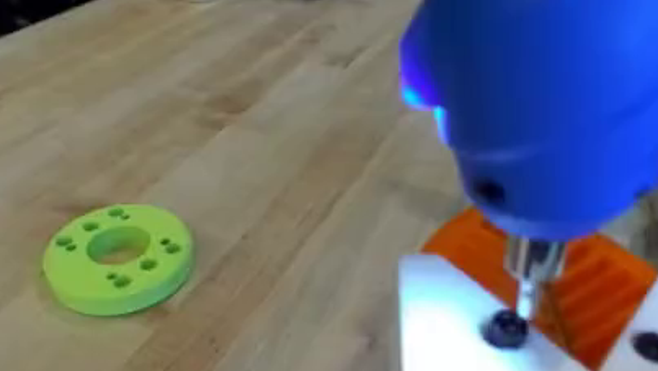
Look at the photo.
how far away is the surface at x=100, y=242 from the camera in this shot
A. 112.9 centimeters B. 67.2 centimeters C. 40.0 centimeters D. 189.6 centimeters
C. 40.0 centimeters
Tell me how far into the scene the surface at x=490, y=151 sits, measured from the camera.
A. 11.5 centimeters B. 6.0 centimeters C. 22.1 centimeters D. 3.1 centimeters
A. 11.5 centimeters
How distant is the surface at x=490, y=151 from the surface at x=100, y=242?
A. 48.5 centimeters B. 34.0 centimeters
B. 34.0 centimeters
distance camera the surface at x=226, y=193
A. 84.7 centimeters B. 47.1 centimeters
B. 47.1 centimeters
depth from camera for the surface at x=315, y=340
A. 72.0 centimeters B. 292.2 centimeters C. 35.7 centimeters D. 145.0 centimeters
C. 35.7 centimeters
If you measured straight from the surface at x=270, y=8 to the surface at x=289, y=337 with a ruler, what would you get?
A. 209.8 centimeters B. 107.3 centimeters C. 28.1 centimeters D. 54.9 centimeters
D. 54.9 centimeters
Along the viewing direction, how far away is the surface at x=270, y=8?
A. 151.5 centimeters B. 42.0 centimeters C. 79.8 centimeters
C. 79.8 centimeters
